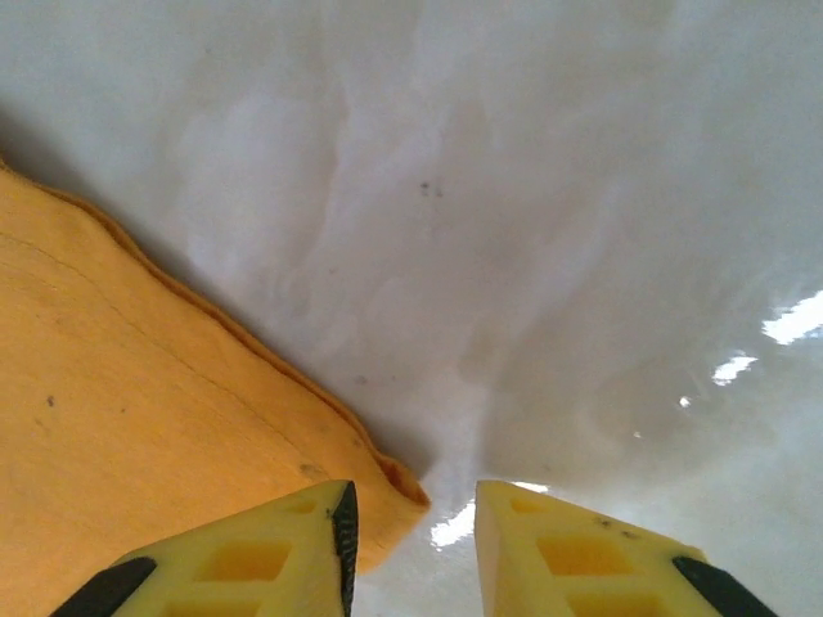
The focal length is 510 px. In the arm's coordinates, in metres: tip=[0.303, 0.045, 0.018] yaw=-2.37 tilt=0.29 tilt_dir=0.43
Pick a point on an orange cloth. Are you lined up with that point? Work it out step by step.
Orange cloth: pixel (152, 420)
Spot straight below the gripper: (428, 470)
Gap right in the image ≈ -0.063 m
Gap up in the image ≈ 0.003 m
Image right, in the arm's axes = (cos(yaw), sin(yaw)) = (cos(-2.37), sin(-2.37)) = (-0.717, -0.697)
Image up, in the arm's axes = (-sin(yaw), cos(yaw)) = (0.697, -0.717)
Move = gap right × image right + gap up × image up = -0.063 × (-0.717, -0.697) + 0.003 × (0.697, -0.717) = (0.047, 0.042) m
Target = tip + move = (0.303, 0.045) + (0.047, 0.042) = (0.350, 0.087) m
Distance to move = √(0.047² + 0.042²) = 0.063 m
Lined up (within 0.02 m)? 0.063 ≥ 0.02, so no
